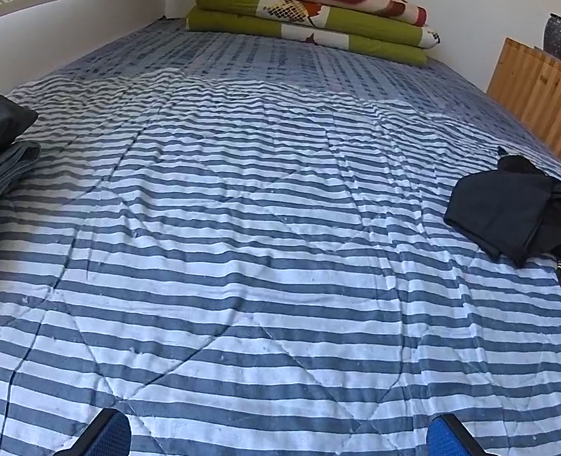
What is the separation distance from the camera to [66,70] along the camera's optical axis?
0.71 meters

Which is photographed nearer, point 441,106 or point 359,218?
point 359,218

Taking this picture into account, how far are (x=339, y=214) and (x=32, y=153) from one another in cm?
33.9

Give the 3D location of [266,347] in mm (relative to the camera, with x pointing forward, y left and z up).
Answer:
(228, 9, -77)

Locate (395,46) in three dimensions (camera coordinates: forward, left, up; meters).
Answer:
(1.150, -0.396, 0.662)

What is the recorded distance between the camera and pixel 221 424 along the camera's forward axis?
0.600 ft

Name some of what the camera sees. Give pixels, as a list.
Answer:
- vase (560, 36)

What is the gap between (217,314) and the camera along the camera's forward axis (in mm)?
243

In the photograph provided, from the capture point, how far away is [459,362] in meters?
0.24

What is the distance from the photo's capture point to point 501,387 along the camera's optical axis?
22.5cm

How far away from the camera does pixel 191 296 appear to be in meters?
0.25

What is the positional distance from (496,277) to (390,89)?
0.64 metres

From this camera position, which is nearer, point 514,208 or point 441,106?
point 514,208

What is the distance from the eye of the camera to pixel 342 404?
0.20 m

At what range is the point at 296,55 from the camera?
0.95 meters

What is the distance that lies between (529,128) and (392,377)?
3.794 ft

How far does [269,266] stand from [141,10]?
1333 mm

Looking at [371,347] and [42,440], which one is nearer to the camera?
[42,440]
